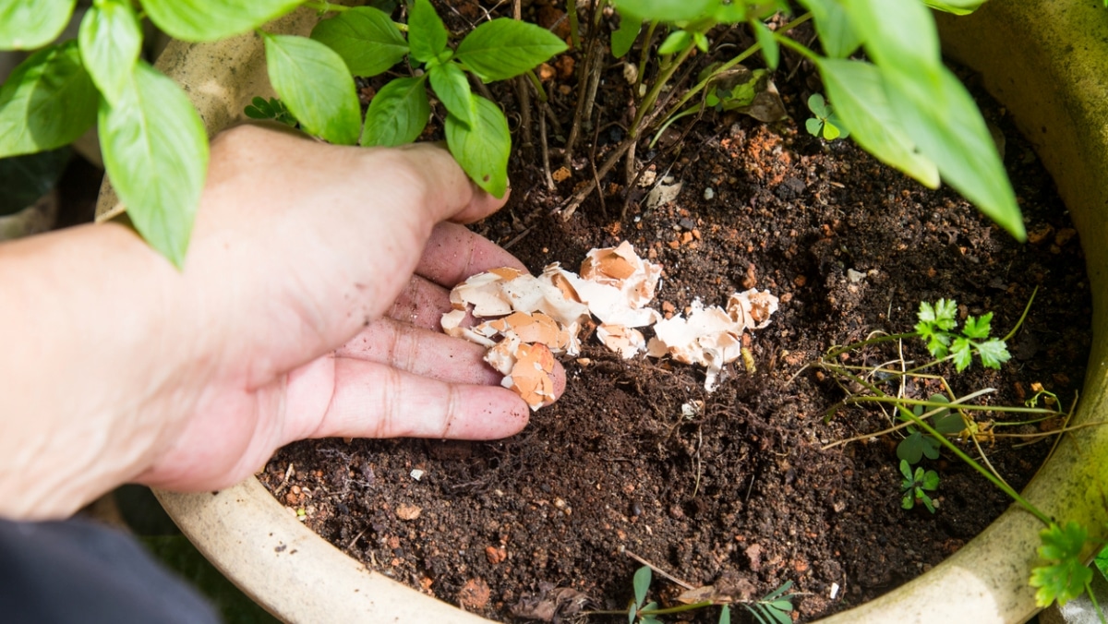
required jaw opening for the eggshell fragment at <532, 375>:
2.0 cm
depth order the bright green new leaf at <156, 159> vs the plant stem at <979, 468> - farther:
The plant stem
camera range to the eggshell fragment at <532, 375>:
38.0 cm
